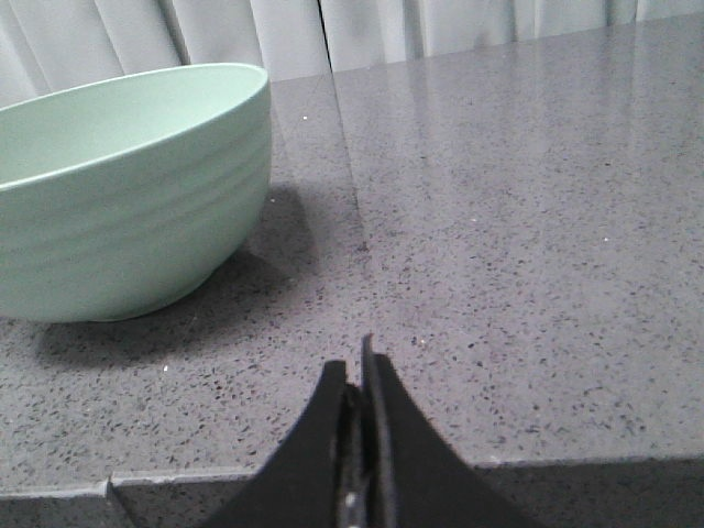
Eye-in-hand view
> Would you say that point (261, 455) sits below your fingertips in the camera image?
Yes
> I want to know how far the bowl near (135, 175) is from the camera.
~20.8 cm
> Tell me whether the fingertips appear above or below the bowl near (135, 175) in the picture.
Below
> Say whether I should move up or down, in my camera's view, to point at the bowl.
Up
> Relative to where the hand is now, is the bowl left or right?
Left
